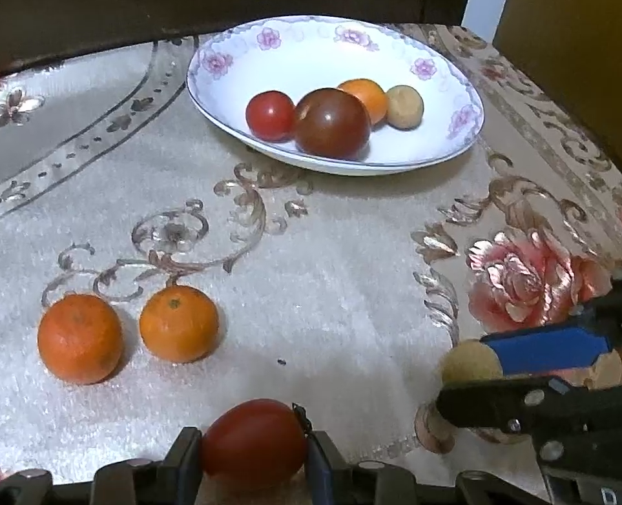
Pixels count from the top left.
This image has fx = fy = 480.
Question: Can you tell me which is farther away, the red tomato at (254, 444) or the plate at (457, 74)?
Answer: The plate, I'd say.

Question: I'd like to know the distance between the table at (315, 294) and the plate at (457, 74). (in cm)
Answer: Best guess: 19.5 cm.

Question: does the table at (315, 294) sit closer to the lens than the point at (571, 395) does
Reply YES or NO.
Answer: NO.

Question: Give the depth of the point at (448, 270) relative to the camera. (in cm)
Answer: 23.4 cm.

